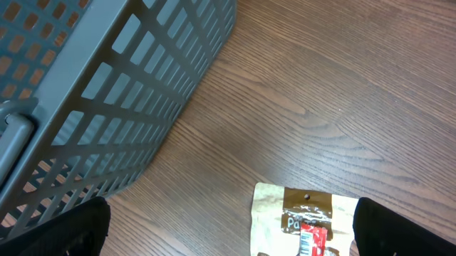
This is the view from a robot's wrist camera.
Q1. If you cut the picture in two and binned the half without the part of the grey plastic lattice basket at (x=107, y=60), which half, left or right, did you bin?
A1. Right

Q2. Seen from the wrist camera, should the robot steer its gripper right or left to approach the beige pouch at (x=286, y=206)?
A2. Right

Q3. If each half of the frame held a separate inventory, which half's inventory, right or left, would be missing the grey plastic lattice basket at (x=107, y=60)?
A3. Right

